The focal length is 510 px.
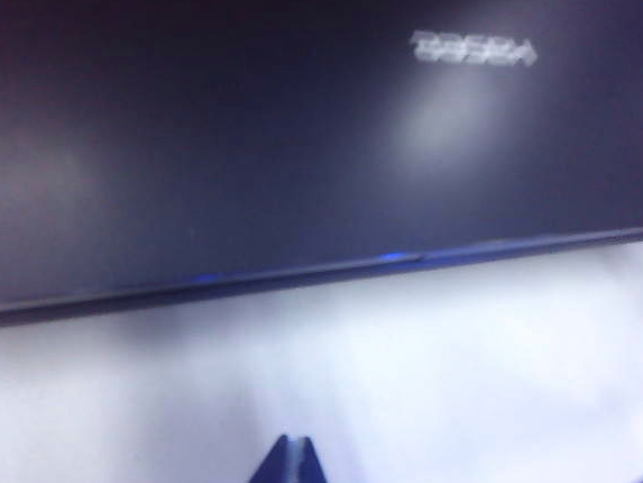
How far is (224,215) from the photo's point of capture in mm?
127

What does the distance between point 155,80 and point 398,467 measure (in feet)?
0.42

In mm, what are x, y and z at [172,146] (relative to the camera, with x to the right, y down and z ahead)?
(-38, -24, 132)

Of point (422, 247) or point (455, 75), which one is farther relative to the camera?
point (455, 75)

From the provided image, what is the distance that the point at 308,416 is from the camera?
5.82 inches

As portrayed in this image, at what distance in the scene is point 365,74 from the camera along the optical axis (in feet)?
0.54

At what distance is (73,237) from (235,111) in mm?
55

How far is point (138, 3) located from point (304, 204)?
79 millimetres

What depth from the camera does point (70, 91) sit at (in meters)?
0.13

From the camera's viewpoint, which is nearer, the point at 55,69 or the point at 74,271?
the point at 74,271

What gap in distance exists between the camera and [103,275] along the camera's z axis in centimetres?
11.2

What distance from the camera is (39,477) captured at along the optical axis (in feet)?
0.41

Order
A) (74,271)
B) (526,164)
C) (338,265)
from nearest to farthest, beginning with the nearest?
(74,271) < (338,265) < (526,164)

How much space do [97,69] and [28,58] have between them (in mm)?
16

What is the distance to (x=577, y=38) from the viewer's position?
0.706ft

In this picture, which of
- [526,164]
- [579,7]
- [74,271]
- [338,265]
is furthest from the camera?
[579,7]

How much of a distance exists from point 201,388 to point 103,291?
0.154ft

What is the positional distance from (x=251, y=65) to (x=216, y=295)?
72 millimetres

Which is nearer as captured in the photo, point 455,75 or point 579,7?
point 455,75

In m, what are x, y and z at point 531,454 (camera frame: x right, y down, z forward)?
(0.067, 0.068, 0.161)

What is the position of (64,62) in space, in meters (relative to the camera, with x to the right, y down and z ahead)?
(-0.066, -0.046, 0.134)

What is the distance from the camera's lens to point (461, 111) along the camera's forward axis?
0.17 m

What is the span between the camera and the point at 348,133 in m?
0.15
